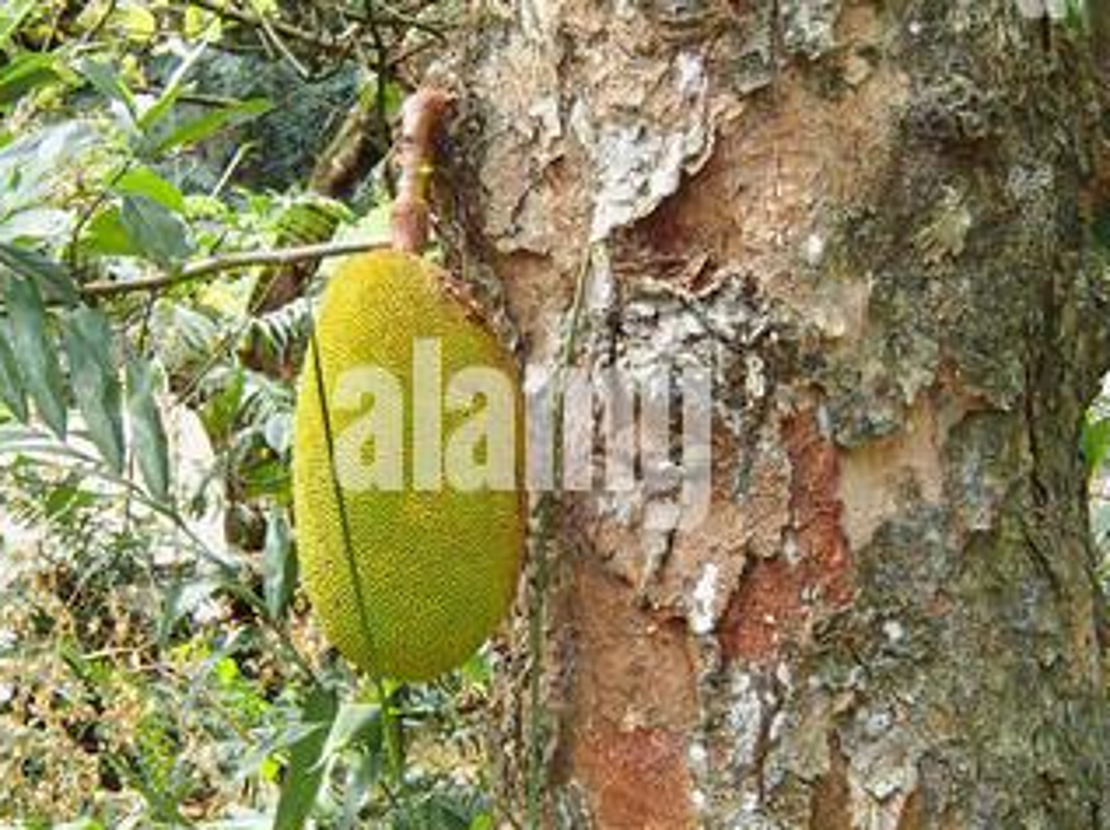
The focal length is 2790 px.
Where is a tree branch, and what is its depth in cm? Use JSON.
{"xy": [232, 264], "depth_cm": 267.9}
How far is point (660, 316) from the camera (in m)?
2.514
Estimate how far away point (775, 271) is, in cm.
248.7
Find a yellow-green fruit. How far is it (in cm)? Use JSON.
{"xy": [404, 509], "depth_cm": 263.6}
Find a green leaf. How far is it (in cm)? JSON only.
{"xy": [36, 351], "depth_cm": 264.3}
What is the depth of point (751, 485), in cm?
248.1
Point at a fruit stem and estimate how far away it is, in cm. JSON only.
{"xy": [418, 166], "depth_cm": 267.2}
